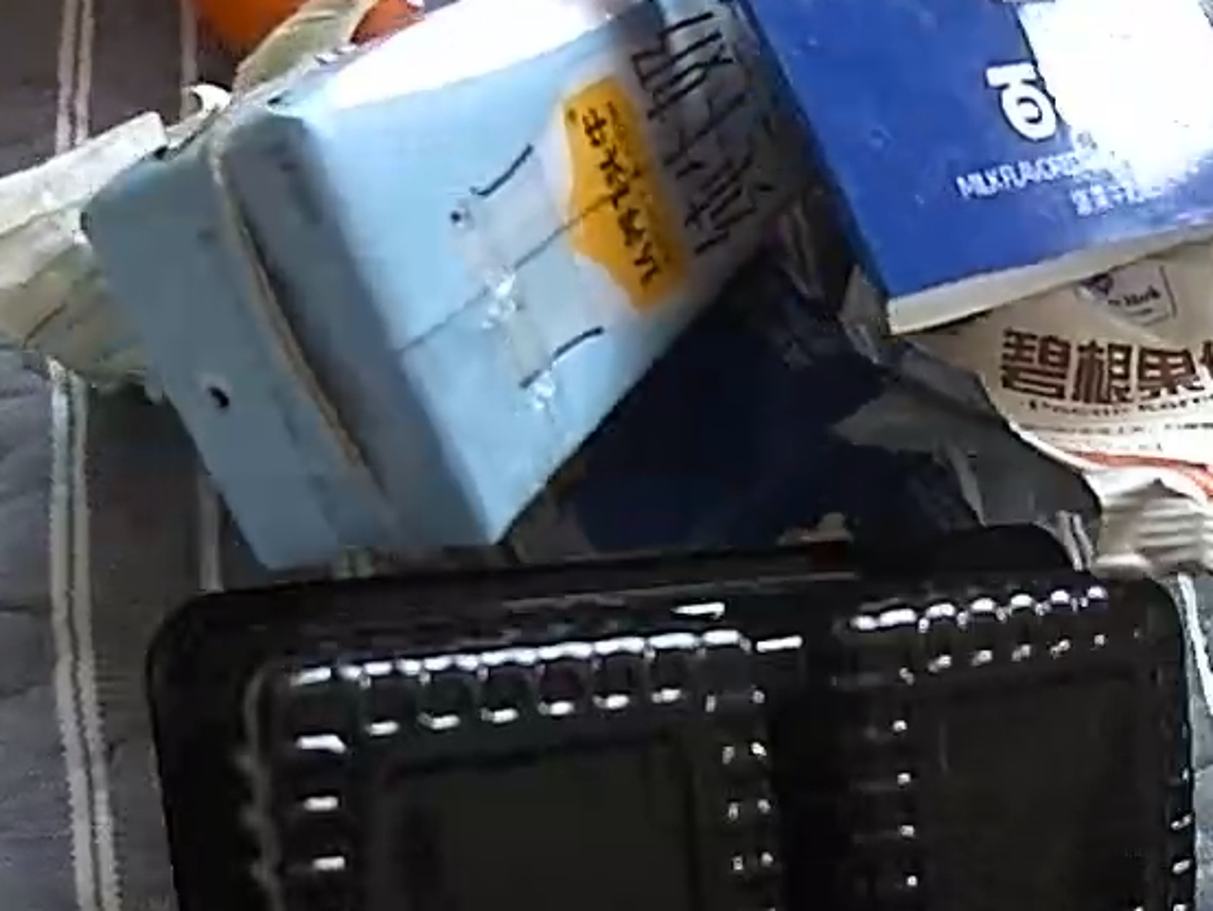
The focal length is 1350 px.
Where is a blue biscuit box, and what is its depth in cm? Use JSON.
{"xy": [406, 272], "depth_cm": 12.5}
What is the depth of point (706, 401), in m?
0.175
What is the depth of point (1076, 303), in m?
0.162
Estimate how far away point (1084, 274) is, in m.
0.157
